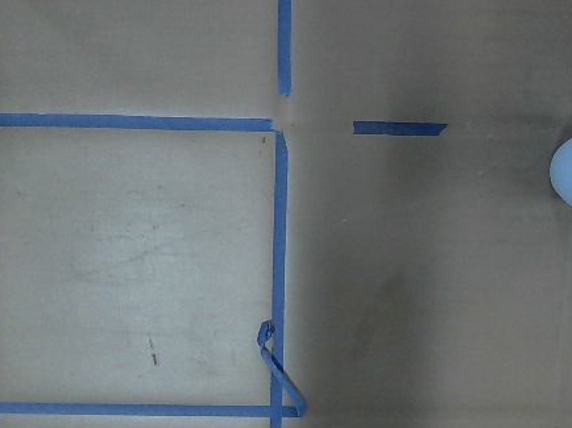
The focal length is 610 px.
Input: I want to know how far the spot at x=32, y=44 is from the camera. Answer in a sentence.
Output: The spot at x=32, y=44 is at a depth of 0.470 metres.
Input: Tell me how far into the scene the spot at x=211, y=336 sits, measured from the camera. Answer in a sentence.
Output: The distance between the lens and the spot at x=211, y=336 is 0.502 metres.
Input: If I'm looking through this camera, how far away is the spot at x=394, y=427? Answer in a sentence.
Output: The spot at x=394, y=427 has a depth from the camera of 0.512 metres.
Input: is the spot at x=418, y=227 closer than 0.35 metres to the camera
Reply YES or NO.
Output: NO
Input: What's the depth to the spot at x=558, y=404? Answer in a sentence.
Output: From the lens, the spot at x=558, y=404 is about 0.507 metres away.
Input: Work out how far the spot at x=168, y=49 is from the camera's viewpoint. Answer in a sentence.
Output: The z-distance from the camera to the spot at x=168, y=49 is 0.469 metres.
